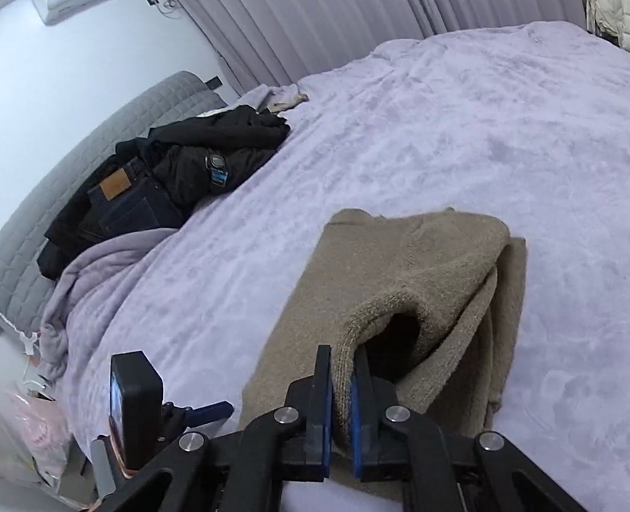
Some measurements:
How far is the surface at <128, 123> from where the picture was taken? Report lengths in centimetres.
116.8 cm from the camera.
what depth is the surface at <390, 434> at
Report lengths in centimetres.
Estimated at 7.1 cm.
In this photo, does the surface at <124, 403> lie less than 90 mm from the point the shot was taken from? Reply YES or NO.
NO
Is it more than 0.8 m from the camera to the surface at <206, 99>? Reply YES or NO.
YES
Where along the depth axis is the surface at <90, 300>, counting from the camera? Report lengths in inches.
I'd estimate 25.8 in.
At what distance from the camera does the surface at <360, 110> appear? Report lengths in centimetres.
Roughly 67.8 cm from the viewpoint.
